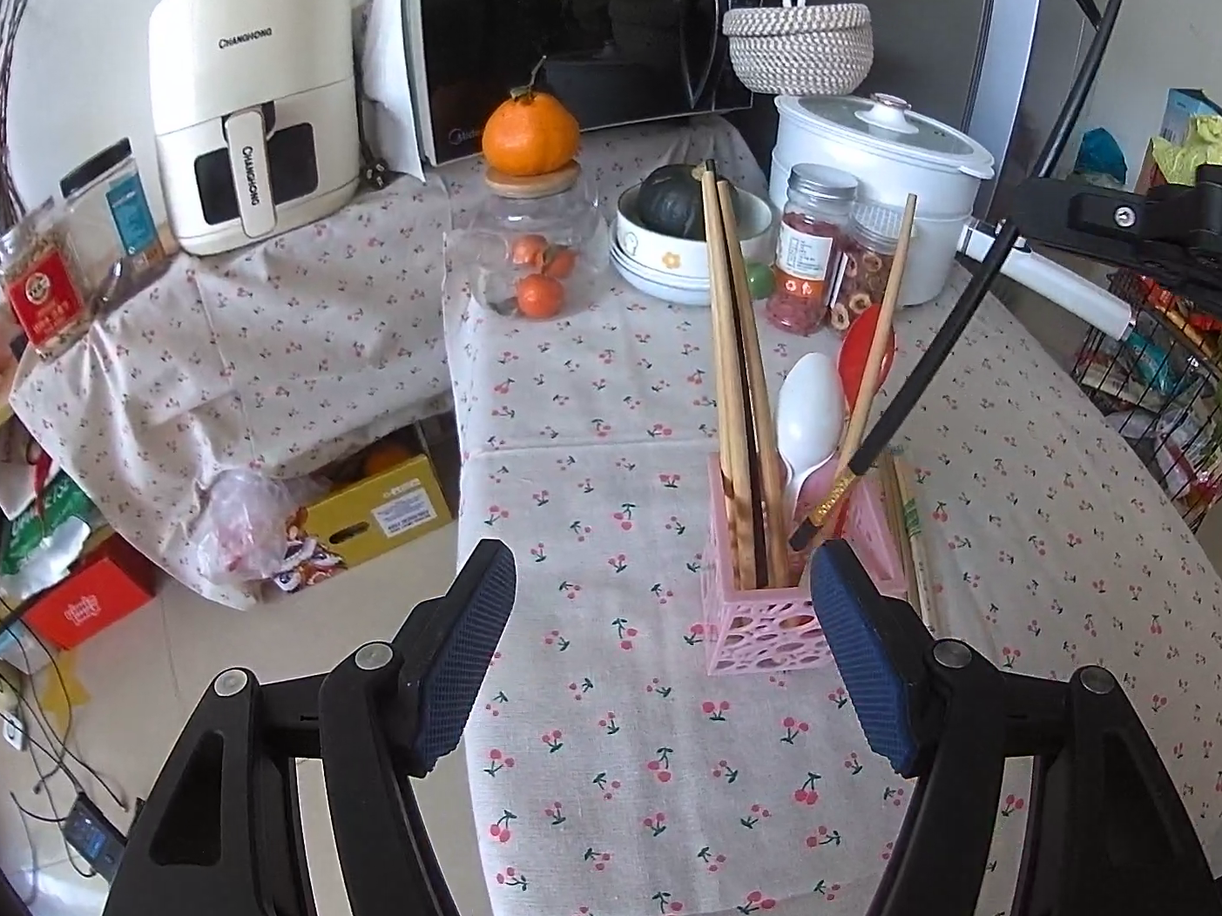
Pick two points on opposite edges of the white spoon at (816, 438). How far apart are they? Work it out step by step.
Physical span ≈ 2.9 cm
Endpoints: (776, 438), (840, 438)
Span in pixels = 840 − 776 = 64 px
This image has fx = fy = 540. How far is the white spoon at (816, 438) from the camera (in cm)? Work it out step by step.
Depth = focal length × physical span / span in pixels = 540 × 2.9 / 64 = 24.5 cm
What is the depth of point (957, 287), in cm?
56.8
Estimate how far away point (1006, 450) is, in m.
0.39
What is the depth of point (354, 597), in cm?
57.3
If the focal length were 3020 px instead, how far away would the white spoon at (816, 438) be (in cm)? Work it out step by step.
Depth = focal length × physical span / span in pixels = 3020 × 2.9 / 64 = 136.8 cm
